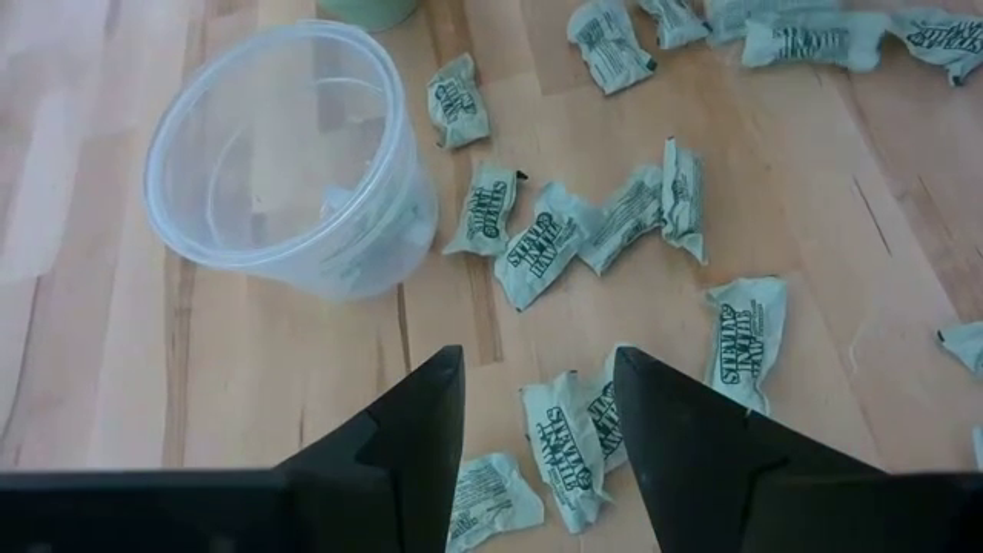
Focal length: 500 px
Q: For alignment with the green-and-white sachet near x=479, y=238, would you move the gripper left or right? Tell me briefly.
A: That's left.
Q: Report fingertip-to-green packet near x=455, y=105 range. (in inches) Tell me briefly.
A: I estimate 7.9 inches.
Q: How far is the green-and-white sachet near x=479, y=238 beyond where the jaws currently end, along the gripper axis? (in inches) Tell me briefly.
A: Around 5.2 inches to go.
